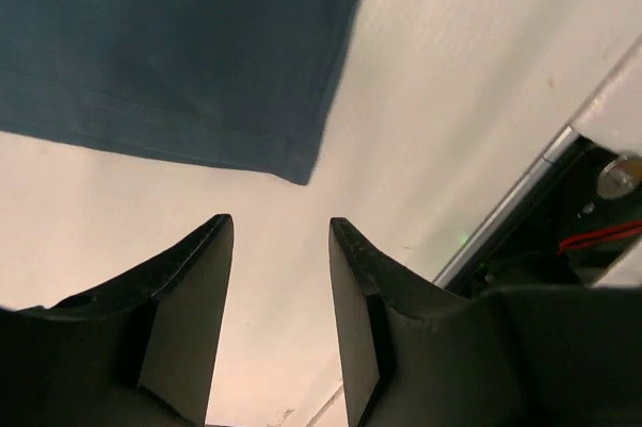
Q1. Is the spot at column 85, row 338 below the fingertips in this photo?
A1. yes

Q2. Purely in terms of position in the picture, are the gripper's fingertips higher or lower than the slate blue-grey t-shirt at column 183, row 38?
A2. lower

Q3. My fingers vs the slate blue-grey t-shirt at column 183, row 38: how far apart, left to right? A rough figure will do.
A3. 40 millimetres to the left

